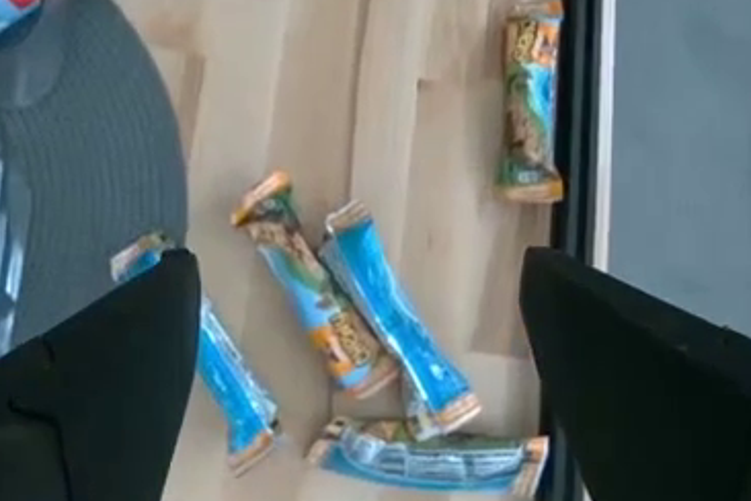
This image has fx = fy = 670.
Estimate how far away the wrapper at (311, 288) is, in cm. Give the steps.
True size ≈ 13.3 cm
Edge pixels: (254, 189), (372, 394)
Size in pixels = √((372 − 254)² + (394 − 189)²) = 237 px
Depth = focal length × true size / size in pixels = 670 × 13.3 / 237 = 37.6 cm
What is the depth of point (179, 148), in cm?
38.4
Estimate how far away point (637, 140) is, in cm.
143.7
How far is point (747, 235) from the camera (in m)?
1.453
